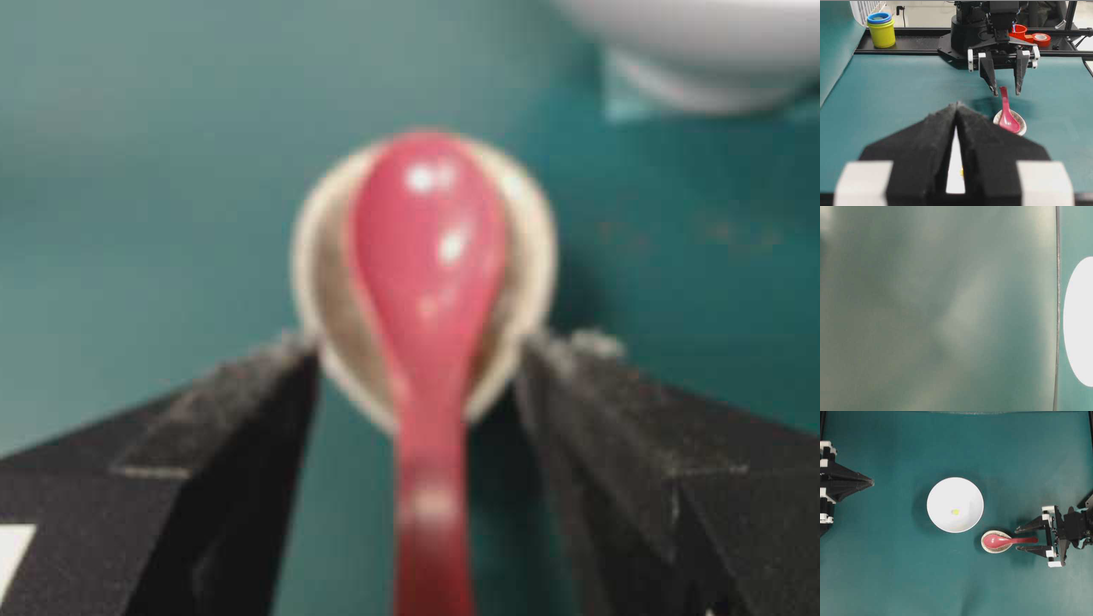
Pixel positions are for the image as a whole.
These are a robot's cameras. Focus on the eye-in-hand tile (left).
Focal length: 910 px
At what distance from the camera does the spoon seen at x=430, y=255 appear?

~210 millimetres

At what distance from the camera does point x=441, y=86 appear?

~306 millimetres

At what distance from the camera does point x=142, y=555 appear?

~76 millimetres

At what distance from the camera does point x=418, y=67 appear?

~315 millimetres

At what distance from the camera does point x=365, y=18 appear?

~337 millimetres

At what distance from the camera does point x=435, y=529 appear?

~154 millimetres

